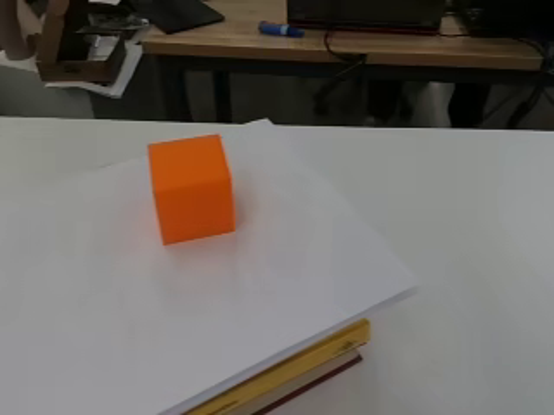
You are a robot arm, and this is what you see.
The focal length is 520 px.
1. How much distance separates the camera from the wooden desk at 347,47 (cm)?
121.5 centimeters
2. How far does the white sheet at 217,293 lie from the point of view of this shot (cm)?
32.7 centimeters
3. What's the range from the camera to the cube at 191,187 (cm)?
33.4 centimeters
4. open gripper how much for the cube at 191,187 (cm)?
5.0 centimeters
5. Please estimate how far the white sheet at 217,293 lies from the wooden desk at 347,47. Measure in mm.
1003 millimeters
